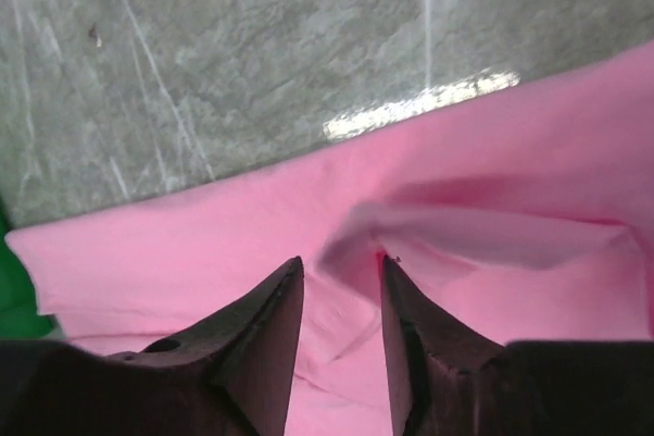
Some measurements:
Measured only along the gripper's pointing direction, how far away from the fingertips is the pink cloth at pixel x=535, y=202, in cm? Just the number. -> 2.8
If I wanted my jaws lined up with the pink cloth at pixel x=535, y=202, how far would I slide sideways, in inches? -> right: 2.9
